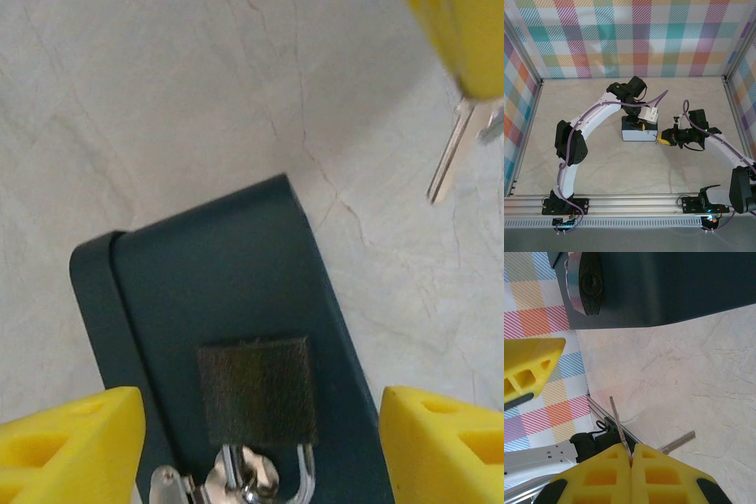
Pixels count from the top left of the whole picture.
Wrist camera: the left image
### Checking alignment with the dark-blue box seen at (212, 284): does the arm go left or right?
left

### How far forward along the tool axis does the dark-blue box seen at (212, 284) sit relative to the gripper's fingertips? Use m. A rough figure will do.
0.04 meters

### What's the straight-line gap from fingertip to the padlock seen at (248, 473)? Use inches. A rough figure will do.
2 inches

